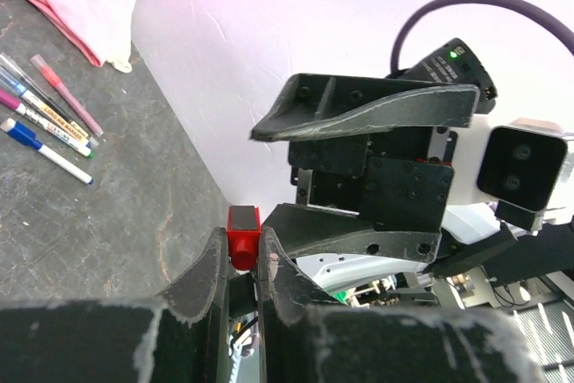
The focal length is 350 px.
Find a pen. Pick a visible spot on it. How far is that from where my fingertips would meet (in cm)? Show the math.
Where the fingertips would meet: at (244, 234), depth ≈ 14.9 cm
Pen: at (14, 128), depth ≈ 34.5 cm
Ahead = object depth - fingertip depth = 34.5 - 14.9 = 19.6 cm
Right of the fingertips ≈ -23.3 cm
Down from the fingertips ≈ -8.1 cm
Straight-line distance = sqrt(ahead^2 + right^2 + down^2) = sqrt(19.6^2 + (-23.3)^2 + (-8.1)^2) = 31.5 cm
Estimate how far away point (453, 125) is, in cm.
18.8
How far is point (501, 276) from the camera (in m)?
0.900
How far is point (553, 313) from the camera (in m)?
4.314
